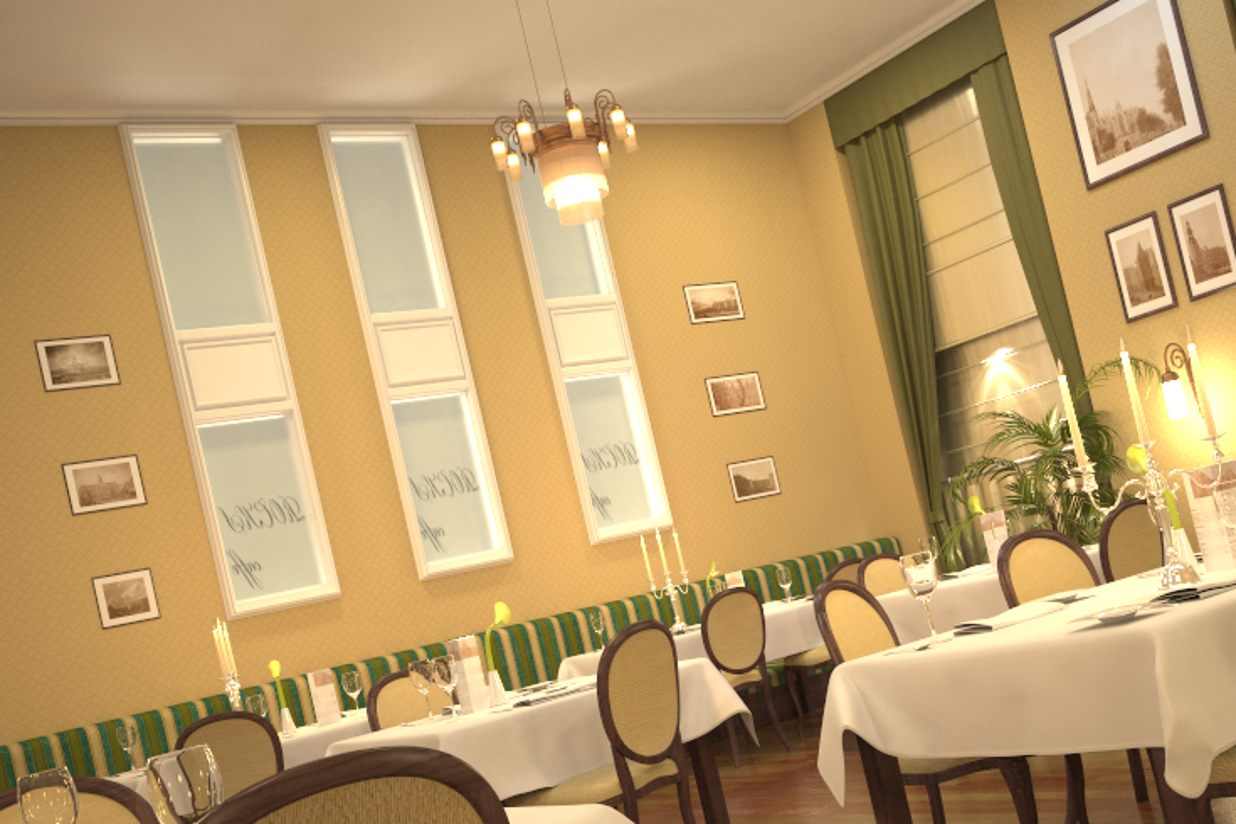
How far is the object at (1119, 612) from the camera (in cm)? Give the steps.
Edge pixels: (1068, 623), (1167, 606)
Real span ≈ 21.2 cm
Apparent span = √((1167 − 1068)² + (623 − 606)²) = 100 px
Focal length ≈ 1490 px
Depth = focal length × real span / apparent span = 1490 × 21.2 / 100 = 315.9 cm
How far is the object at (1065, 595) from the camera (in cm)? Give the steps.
Edge pixels: (1030, 599), (1099, 589)
Real span ≈ 18.9 cm
Apparent span = √((1099 − 1030)² + (599 − 589)²) = 70 px
Depth = focal length × real span / apparent span = 1490 × 18.9 / 70 = 402.3 cm
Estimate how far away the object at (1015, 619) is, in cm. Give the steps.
Edge pixels: (954, 635), (1059, 603)
Real span ≈ 27.9 cm
Apparent span = √((1059 − 954)² + (635 − 603)²) = 110 px
Depth = focal length × real span / apparent span = 1490 × 27.9 / 110 = 377.9 cm
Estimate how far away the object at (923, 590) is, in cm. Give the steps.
Edge pixels: (916, 552), (937, 643)
Real span ≈ 23.1 cm
Apparent span = √((937 − 916)² + (643 − 552)²) = 93 px
Depth = focal length × real span / apparent span = 1490 × 23.1 / 93 = 370.1 cm
